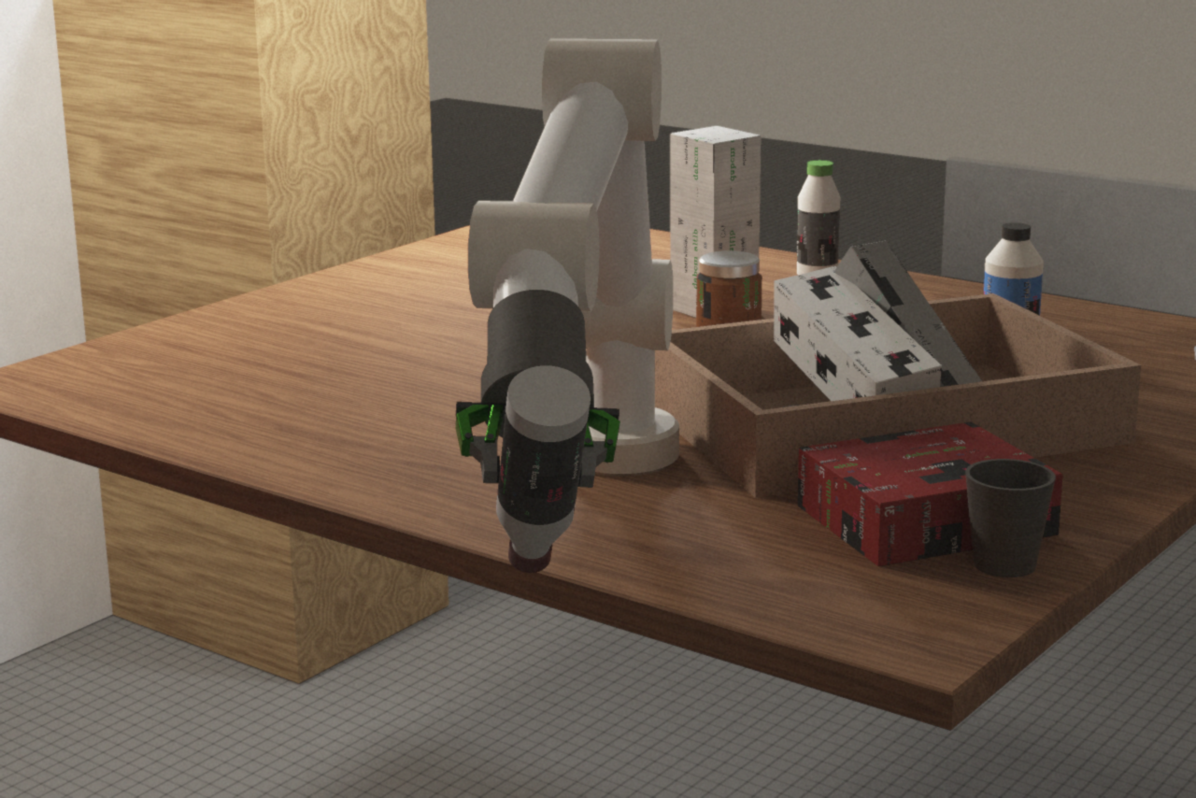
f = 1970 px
<question>How far away from the viewer does the box @ 711,202 sit? A rough figure will do.</question>
<answer>2.1 meters.</answer>
<question>Please report the distance between the lens and the bottle @ 818,220. A rough figure will do.</question>
<answer>2.3 meters.</answer>
<question>i need the depth for the cup @ 1007,514
A rough figure will do.</question>
<answer>1.5 meters.</answer>
